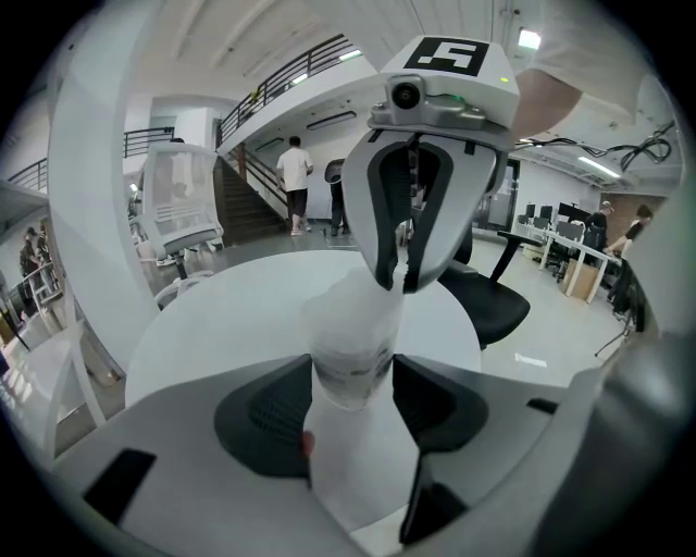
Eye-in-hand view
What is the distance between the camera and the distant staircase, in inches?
119.5 in
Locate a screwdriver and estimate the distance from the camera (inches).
This photo doesn't show any screwdriver.
